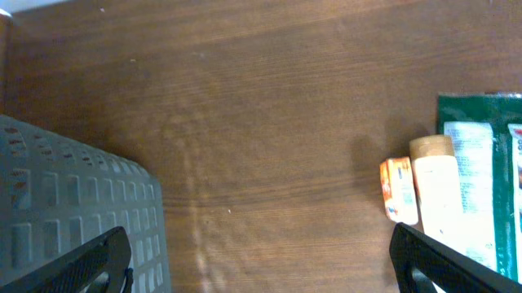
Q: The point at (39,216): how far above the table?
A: 23cm.
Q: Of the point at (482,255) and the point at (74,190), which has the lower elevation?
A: The point at (482,255).
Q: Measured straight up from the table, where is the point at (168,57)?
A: 0cm.
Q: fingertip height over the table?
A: 29cm.
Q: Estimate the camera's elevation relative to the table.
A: 39cm.
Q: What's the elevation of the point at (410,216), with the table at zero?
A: 5cm.
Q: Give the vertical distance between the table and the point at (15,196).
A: 24cm.
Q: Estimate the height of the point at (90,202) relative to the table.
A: 17cm.
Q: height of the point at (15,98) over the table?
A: 0cm.
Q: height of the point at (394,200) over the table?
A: 5cm.
